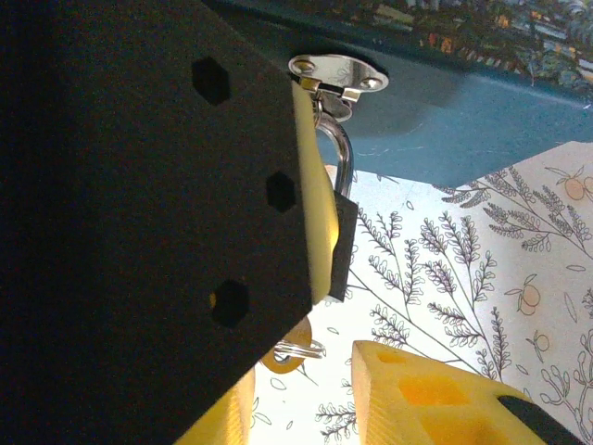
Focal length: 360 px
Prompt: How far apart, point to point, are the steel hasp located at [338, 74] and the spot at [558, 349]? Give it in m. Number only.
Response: 0.158

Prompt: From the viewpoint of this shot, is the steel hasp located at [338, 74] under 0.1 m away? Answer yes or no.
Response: Yes

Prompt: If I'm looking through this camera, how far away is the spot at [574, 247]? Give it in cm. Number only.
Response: 16.9

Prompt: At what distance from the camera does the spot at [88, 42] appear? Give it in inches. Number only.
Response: 1.3

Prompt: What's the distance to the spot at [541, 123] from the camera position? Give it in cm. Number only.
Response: 9.4

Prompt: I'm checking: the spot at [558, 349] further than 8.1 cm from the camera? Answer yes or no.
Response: Yes

